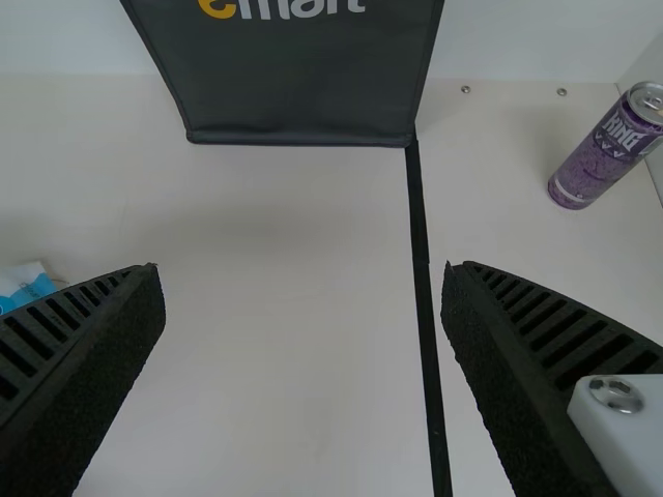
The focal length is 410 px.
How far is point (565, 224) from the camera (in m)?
0.50
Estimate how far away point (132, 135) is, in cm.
54.2
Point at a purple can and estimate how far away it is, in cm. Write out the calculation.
Position in the image: (606, 151)
Opposite edges: (592, 129), (634, 165)
Apparent size = sqrt((634 - 592)^2 + (165 - 129)^2) = 55 px
Actual size: about 5.4 cm
Distance = focal length * actual size / apparent size = 410 * 5.4 / 55 = 40.3 cm
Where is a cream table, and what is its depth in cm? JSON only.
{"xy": [269, 362], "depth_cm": 41.8}
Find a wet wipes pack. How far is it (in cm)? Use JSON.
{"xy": [28, 292], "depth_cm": 44.4}
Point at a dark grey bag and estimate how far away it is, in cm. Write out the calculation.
Position in the image: (301, 93)
Opposite edges: (161, 74), (425, 74)
Apparent size = 425 - 161 = 264 px
Actual size: about 29.1 cm
Distance = focal length * actual size / apparent size = 410 * 29.1 / 264 = 45.2 cm
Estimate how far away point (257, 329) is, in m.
0.43
